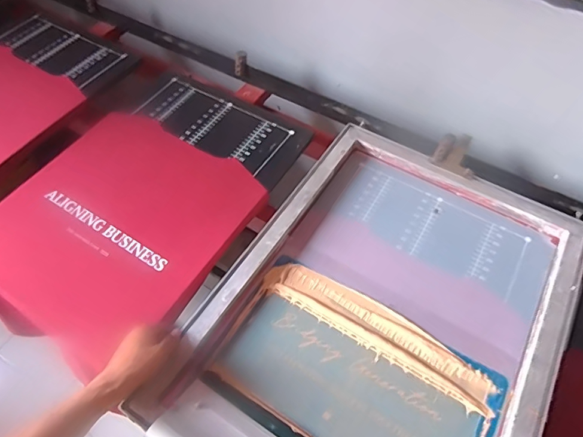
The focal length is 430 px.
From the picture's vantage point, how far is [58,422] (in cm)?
45.2

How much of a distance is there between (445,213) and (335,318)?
29.9cm

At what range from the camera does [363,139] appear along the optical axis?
87.0 cm

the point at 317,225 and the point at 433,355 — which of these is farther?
the point at 317,225

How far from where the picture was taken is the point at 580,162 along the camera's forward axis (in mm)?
840

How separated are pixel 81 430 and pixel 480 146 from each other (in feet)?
2.886

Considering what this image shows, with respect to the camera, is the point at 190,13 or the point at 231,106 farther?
the point at 190,13

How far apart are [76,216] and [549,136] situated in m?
0.892

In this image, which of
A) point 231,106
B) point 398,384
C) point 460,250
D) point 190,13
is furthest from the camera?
point 190,13

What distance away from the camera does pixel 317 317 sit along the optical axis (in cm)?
65.9

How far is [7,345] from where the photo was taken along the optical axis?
4.405 feet

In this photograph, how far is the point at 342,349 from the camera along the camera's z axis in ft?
2.066

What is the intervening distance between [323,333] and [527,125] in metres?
0.583

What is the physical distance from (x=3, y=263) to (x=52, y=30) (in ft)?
2.221

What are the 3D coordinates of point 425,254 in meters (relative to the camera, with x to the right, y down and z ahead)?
(0.225, 0.061, 0.744)

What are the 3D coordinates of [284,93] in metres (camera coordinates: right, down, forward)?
(-0.019, -0.287, 0.989)

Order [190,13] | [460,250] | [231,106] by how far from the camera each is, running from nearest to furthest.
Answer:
[460,250] < [231,106] < [190,13]

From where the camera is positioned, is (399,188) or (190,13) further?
(190,13)

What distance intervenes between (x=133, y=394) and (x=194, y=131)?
1.751 feet

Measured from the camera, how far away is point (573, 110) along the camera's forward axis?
0.810 meters

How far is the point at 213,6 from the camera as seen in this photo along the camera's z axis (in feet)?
3.553

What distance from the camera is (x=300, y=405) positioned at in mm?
576

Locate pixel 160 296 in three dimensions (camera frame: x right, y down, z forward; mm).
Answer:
(-212, 126, 673)
